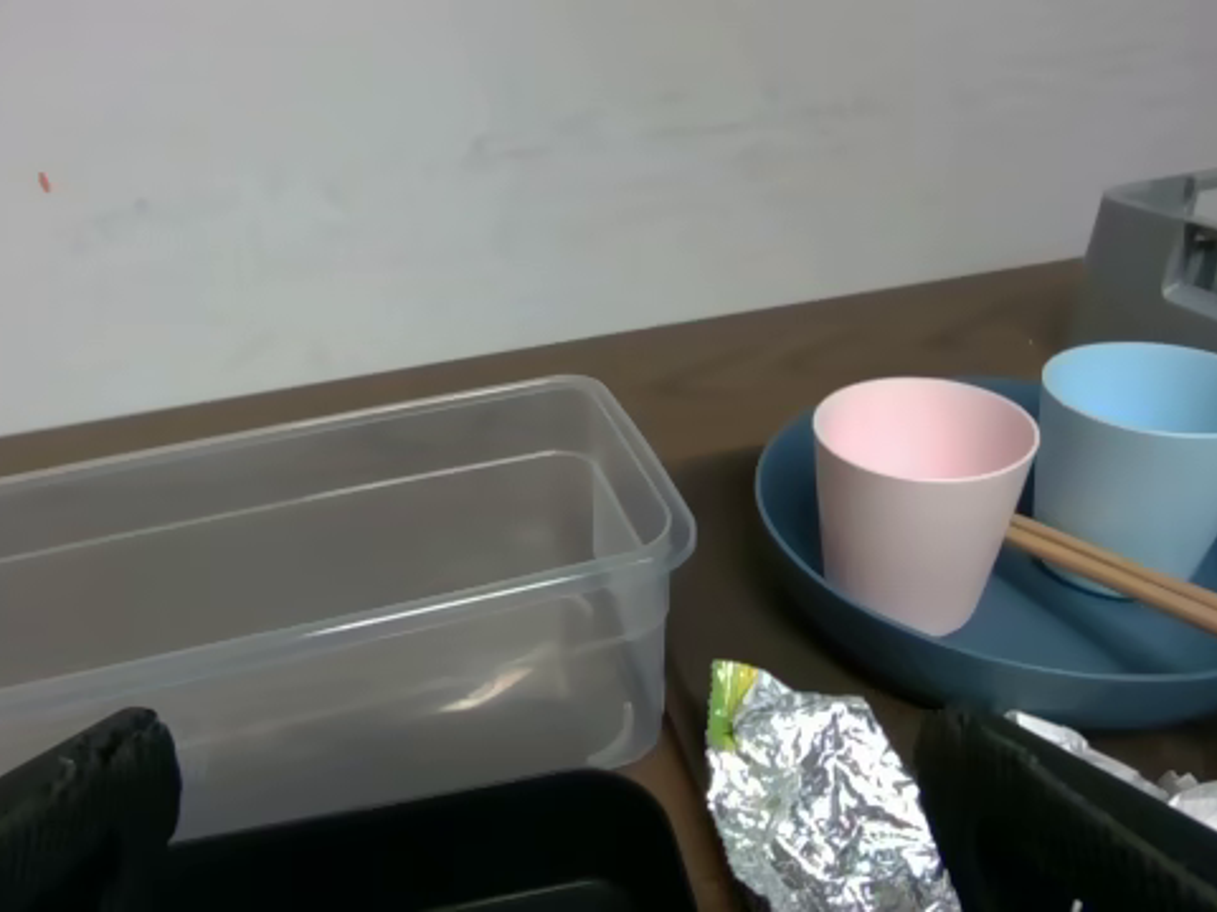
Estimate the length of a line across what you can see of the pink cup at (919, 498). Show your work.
True size ≈ 6.9 cm
Endpoints: (814, 460), (1004, 530)
Size in the image = √((1004 − 814)² + (530 − 460)²) = 202 px
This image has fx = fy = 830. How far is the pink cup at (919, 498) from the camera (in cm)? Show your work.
Distance = focal length × true size / size in the image = 830 × 6.9 / 202 = 28.4 cm
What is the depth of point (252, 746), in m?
0.24
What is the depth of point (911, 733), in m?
0.29
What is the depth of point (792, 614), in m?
0.34
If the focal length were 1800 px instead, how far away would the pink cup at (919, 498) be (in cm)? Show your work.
Distance = focal length × true size / size in the image = 1800 × 6.9 / 202 = 61.5 cm
